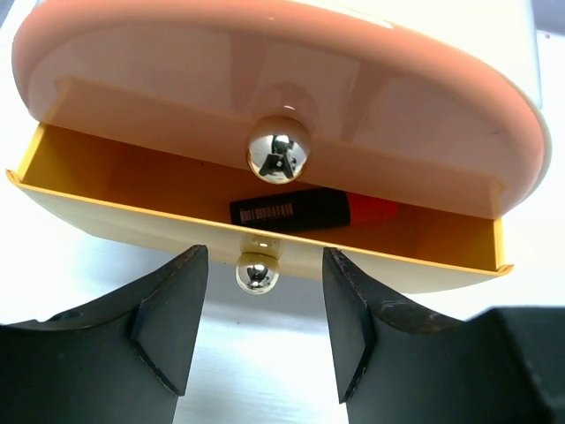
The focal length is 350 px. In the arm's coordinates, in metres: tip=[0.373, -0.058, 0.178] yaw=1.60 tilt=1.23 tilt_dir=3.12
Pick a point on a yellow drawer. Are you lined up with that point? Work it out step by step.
Yellow drawer: pixel (128, 193)
Where the gripper would land if lowered vertically: (257, 267)
Offset right in the image ≈ -0.081 m
Offset up in the image ≈ 0.051 m
Image right, in the arm's axes = (cos(yaw), sin(yaw)) = (cos(1.60), sin(1.60)) = (-0.029, 1.000)
Image up, in the arm's axes = (-sin(yaw), cos(yaw)) = (-1.000, -0.029)
Move = offset right × image right + offset up × image up = -0.081 × (-0.029, 1.000) + 0.051 × (-1.000, -0.029) = (-0.049, -0.082) m
Goal = tip + move = (0.373, -0.058) + (-0.049, -0.082) = (0.324, -0.140) m
Length of the move = √((-0.049)² + (-0.082)²) = 0.096 m
Lined up (within 0.02 m)? 0.096 ≥ 0.02, so no
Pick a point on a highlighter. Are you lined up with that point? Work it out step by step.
Highlighter: pixel (324, 208)
Where the gripper would land if lowered vertically: (257, 267)
Offset right in the image ≈ 0.041 m
Offset up in the image ≈ 0.043 m
Image right, in the arm's axes = (cos(yaw), sin(yaw)) = (cos(1.60), sin(1.60)) = (-0.029, 1.000)
Image up, in the arm's axes = (-sin(yaw), cos(yaw)) = (-1.000, -0.029)
Move = offset right × image right + offset up × image up = 0.041 × (-0.029, 1.000) + 0.043 × (-1.000, -0.029) = (-0.044, 0.040) m
Goal = tip + move = (0.373, -0.058) + (-0.044, 0.040) = (0.329, -0.018) m
Length of the move = √((-0.044)² + 0.040²) = 0.059 m
Lined up (within 0.02 m)? 0.059 ≥ 0.02, so no
